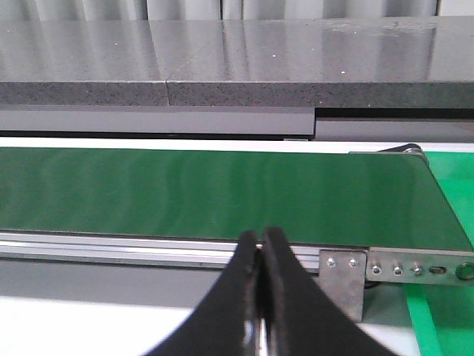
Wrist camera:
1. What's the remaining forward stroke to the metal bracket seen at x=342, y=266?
I'd say 0.149 m.
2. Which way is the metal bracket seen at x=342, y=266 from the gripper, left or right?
Easy: right.
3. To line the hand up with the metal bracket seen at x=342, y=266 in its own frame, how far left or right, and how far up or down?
Go 0.058 m right and 0.112 m down.
